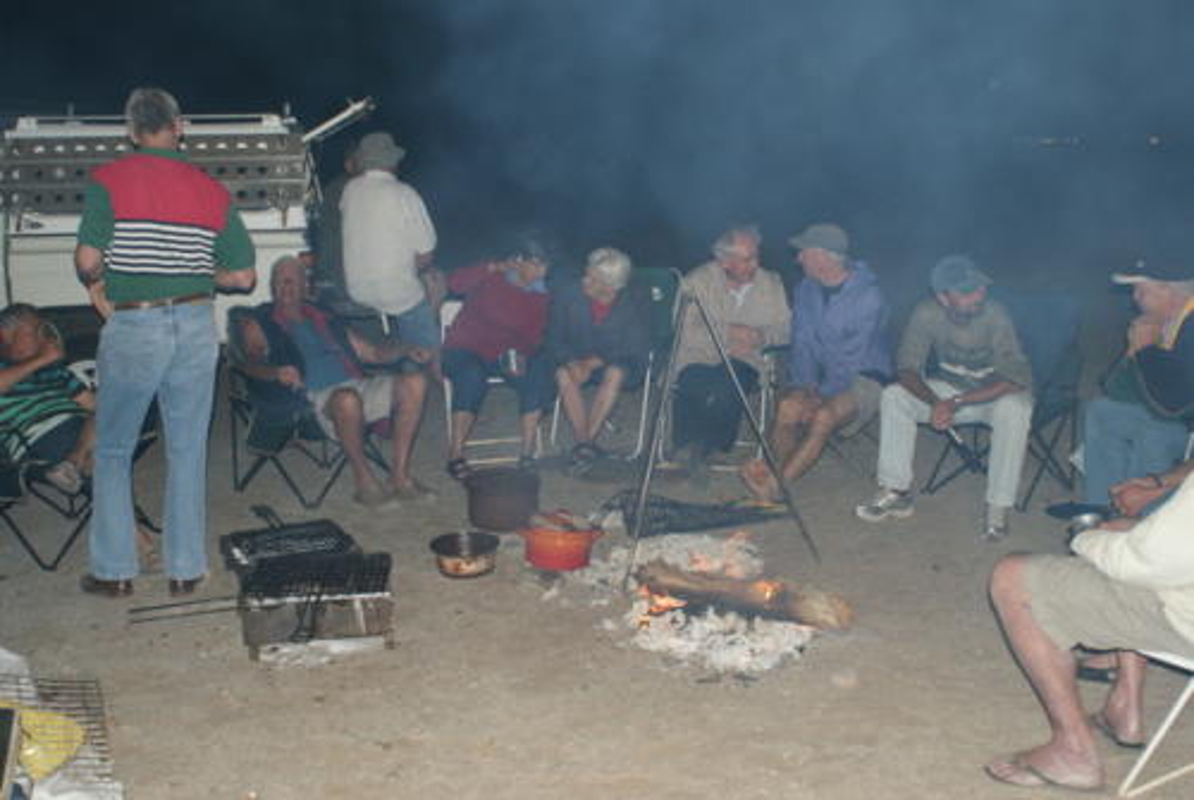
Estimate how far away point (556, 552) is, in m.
5.002
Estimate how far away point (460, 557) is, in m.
4.908
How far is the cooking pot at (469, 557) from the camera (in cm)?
496.3
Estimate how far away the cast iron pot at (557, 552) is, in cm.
507.4
